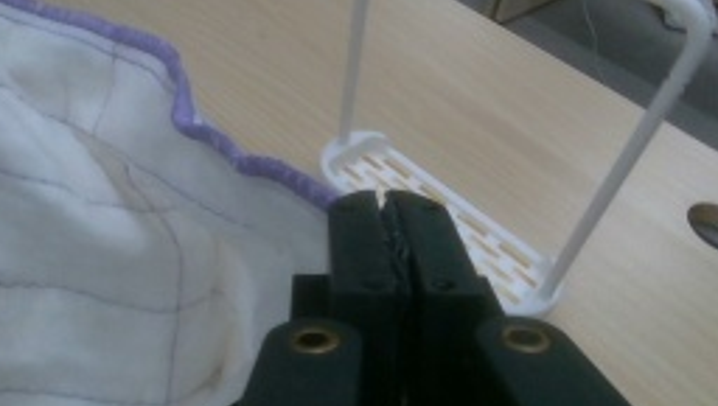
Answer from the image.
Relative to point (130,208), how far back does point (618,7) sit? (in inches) 73.9
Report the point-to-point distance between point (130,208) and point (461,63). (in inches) 15.1
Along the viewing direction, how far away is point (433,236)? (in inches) 3.7
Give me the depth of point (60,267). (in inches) 8.3
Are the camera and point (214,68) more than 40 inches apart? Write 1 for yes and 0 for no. 0
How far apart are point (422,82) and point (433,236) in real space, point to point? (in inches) 16.7
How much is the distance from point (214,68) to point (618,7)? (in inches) 77.6
